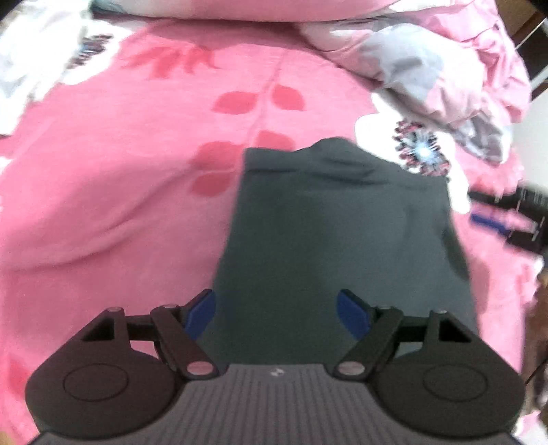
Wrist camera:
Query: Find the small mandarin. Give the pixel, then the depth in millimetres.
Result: I don't see any small mandarin in this image.
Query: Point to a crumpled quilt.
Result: 428,68
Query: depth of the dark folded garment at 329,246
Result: 215 millimetres.
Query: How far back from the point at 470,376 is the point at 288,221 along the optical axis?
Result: 174 millimetres.
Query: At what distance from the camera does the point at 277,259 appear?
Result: 207 millimetres.
